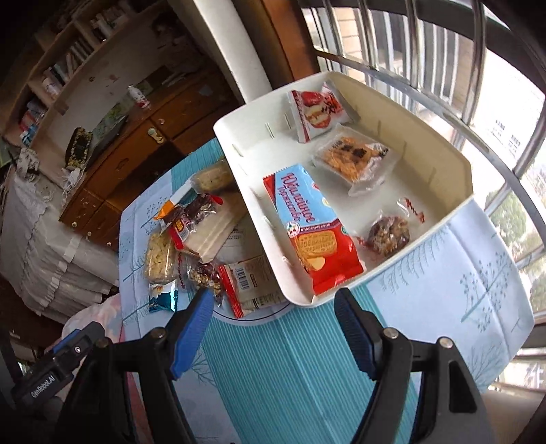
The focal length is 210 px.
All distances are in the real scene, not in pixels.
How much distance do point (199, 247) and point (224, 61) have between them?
0.54m

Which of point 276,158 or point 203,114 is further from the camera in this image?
point 203,114

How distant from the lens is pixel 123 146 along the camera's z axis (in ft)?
2.17

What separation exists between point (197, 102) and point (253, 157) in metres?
0.57

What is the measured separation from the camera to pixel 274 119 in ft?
1.09

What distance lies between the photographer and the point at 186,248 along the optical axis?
9.98 inches

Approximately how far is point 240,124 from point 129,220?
0.36 meters

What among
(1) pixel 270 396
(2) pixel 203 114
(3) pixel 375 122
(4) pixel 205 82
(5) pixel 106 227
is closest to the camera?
(1) pixel 270 396

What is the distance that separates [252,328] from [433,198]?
29.7 cm

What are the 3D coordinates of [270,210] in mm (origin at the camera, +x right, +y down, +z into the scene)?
(-4, -35, 293)

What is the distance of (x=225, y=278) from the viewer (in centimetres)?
24.9

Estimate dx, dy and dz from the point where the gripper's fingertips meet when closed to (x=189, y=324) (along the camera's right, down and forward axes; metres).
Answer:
(-0.039, 0.003, -0.048)

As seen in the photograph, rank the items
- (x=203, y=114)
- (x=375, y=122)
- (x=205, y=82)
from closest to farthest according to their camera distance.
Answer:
1. (x=375, y=122)
2. (x=205, y=82)
3. (x=203, y=114)

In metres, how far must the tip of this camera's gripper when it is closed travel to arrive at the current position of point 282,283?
0.04

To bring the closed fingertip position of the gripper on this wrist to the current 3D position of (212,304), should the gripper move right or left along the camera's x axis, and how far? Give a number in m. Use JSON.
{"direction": "left", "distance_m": 0.037}

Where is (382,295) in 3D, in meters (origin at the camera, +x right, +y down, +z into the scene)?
(0.123, 0.068, 0.207)

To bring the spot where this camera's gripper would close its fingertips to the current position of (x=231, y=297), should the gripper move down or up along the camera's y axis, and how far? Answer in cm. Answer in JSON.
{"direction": "down", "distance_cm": 4.1}

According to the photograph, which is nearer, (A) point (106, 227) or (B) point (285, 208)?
(B) point (285, 208)

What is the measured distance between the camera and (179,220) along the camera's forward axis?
283 mm

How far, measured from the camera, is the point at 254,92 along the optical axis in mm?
547

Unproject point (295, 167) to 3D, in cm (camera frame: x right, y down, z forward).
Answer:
(2.8, -9.0, 26.6)

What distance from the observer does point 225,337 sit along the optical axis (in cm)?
24.6

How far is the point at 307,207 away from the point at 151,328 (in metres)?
0.32

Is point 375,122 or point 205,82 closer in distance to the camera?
point 375,122

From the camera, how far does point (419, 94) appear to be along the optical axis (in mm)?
232

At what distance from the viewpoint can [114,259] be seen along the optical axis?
3.778ft

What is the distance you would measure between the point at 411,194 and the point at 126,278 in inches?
21.02
